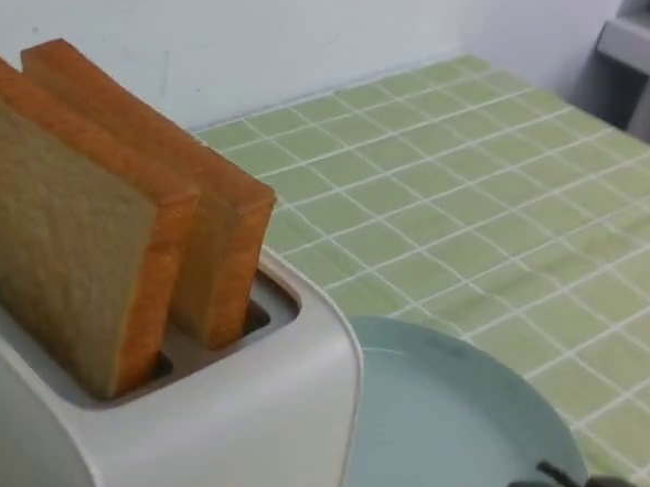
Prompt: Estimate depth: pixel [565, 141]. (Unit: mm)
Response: 844mm.

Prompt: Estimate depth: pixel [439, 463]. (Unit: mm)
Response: 512mm.

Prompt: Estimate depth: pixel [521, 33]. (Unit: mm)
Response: 1014mm.

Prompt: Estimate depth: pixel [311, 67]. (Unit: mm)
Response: 820mm.

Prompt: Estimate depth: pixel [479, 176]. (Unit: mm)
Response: 775mm.

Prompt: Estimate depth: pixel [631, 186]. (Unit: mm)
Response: 802mm.

